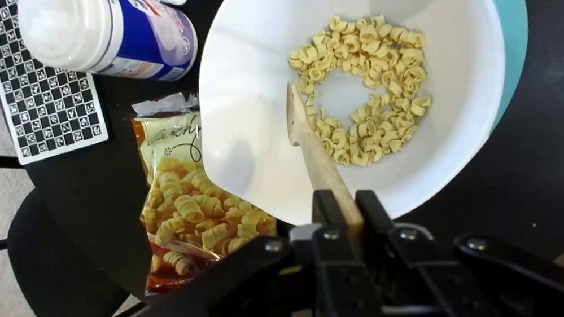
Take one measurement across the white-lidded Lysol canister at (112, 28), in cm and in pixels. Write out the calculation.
Real span: about 22.4 cm
Opposite edges: (18, 15), (196, 40)
Apparent span = sqrt((196 - 18)^2 + (40 - 15)^2) = 180 px
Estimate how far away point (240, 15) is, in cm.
43.6
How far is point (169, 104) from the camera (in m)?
0.607
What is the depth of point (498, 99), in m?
0.341
